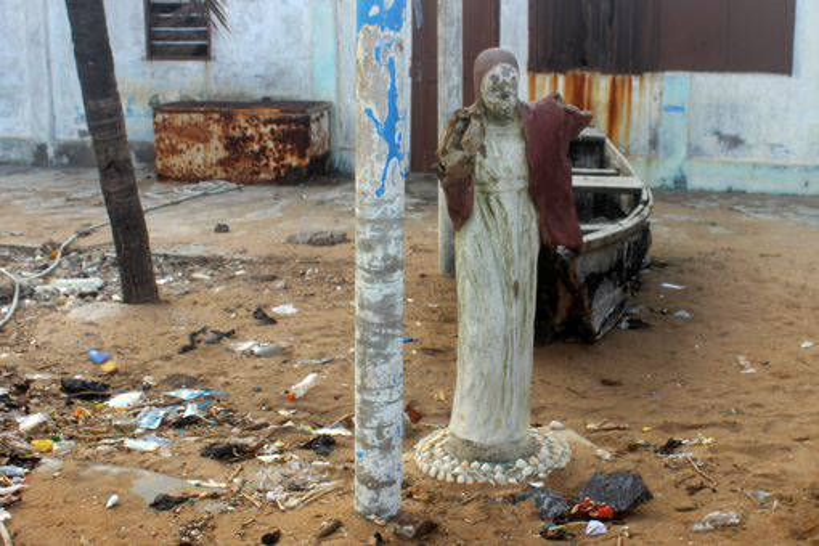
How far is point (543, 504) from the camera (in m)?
4.168
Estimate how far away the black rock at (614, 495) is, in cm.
422.7
